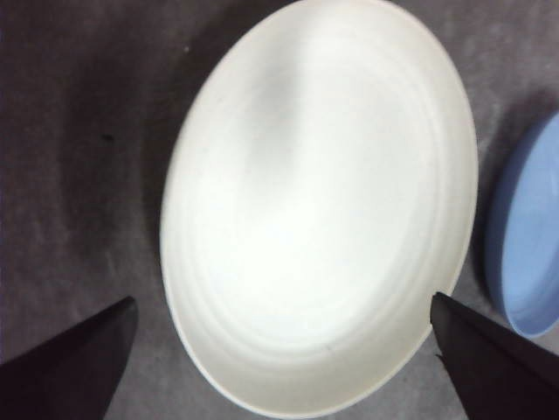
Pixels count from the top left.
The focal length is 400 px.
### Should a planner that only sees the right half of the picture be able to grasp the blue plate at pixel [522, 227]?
yes

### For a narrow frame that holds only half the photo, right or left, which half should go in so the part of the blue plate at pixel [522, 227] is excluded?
left

